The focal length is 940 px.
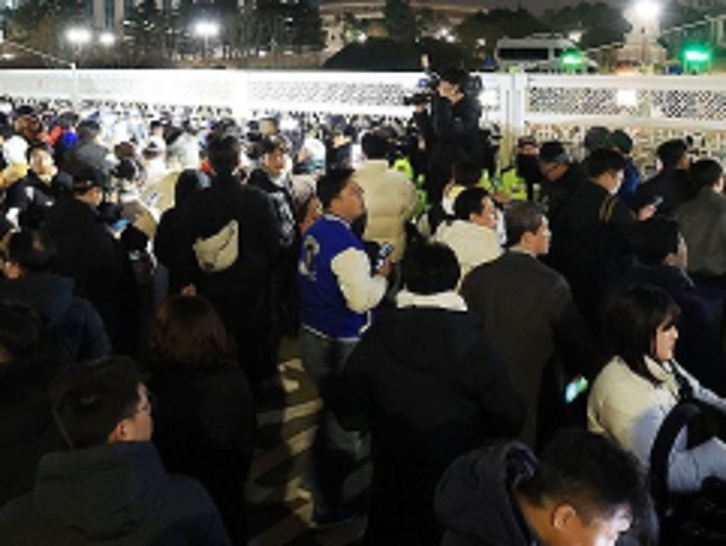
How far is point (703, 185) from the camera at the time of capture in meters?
5.85

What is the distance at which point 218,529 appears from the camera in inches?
104

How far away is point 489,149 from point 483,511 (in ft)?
24.3

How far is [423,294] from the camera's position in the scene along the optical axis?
3.75 meters

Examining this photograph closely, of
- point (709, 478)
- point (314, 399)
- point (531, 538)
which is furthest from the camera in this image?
point (314, 399)

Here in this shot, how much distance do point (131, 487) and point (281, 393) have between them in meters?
4.45

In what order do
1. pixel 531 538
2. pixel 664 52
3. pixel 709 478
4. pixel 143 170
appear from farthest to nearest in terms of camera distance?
1. pixel 664 52
2. pixel 143 170
3. pixel 709 478
4. pixel 531 538

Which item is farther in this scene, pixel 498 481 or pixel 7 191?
pixel 7 191

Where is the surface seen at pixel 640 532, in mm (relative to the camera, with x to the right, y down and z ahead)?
(871, 801, 3067)

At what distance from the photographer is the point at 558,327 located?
426 cm

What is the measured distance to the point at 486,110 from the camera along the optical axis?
43.1 ft

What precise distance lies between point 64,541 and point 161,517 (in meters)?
0.24

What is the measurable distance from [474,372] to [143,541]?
150cm

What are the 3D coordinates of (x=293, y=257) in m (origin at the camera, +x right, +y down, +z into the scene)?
(-0.52, -0.13, 7.14)

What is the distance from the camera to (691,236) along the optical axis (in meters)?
5.65

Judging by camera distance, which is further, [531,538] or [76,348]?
[76,348]

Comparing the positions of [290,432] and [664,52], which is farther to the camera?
[664,52]

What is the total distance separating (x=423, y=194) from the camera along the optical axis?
9.38 metres

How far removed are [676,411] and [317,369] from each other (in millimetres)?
2281

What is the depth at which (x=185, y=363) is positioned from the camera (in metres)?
3.57

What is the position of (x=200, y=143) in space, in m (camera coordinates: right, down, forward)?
(-1.82, -1.47, 10.43)

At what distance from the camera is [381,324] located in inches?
147

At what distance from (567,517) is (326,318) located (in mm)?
2967
